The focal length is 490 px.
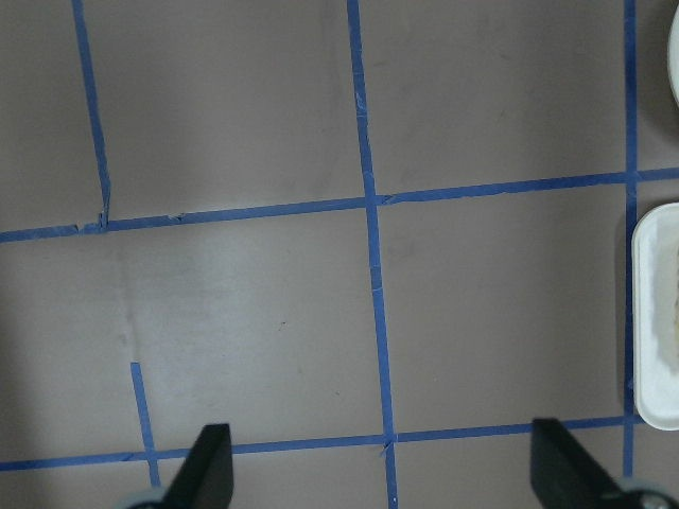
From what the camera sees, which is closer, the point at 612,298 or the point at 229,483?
the point at 229,483

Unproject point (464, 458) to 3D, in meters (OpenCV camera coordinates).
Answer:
(0.124, 0.206, 0.498)

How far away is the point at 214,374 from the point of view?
0.491 m

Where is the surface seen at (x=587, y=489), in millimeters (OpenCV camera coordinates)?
(56, 53, 111)

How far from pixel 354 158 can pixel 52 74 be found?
286mm

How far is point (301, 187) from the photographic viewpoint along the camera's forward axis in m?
0.457

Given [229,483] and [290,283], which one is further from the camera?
[290,283]

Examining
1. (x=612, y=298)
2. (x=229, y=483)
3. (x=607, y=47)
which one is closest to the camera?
(x=229, y=483)

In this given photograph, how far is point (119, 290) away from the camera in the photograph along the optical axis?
18.83 inches

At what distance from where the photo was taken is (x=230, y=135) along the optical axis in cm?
45.1

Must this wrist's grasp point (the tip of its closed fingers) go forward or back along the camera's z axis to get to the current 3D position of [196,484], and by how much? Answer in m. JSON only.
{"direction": "back", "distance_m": 0.046}

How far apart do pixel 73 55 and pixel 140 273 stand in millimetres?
206

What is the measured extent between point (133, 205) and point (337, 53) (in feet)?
0.771

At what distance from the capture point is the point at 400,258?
0.466 metres

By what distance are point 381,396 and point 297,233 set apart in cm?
18.1

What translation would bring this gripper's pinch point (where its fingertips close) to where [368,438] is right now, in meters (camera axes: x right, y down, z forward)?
(0.015, 0.128, 0.338)

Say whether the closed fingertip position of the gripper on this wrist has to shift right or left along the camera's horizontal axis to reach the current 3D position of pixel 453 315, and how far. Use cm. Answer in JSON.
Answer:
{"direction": "right", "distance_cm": 9.5}

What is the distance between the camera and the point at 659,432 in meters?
0.487

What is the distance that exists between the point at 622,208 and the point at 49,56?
0.540m

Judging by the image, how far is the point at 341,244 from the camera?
465 mm

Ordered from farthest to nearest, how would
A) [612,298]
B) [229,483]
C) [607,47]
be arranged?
[612,298]
[607,47]
[229,483]

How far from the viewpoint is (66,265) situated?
0.476 metres

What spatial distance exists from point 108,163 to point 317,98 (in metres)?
0.204

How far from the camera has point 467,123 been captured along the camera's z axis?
0.443 meters

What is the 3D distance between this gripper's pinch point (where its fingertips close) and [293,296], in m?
0.321

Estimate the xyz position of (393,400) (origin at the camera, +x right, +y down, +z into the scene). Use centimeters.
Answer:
(5.1, 14.5, 49.0)

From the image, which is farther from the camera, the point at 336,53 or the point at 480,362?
the point at 480,362
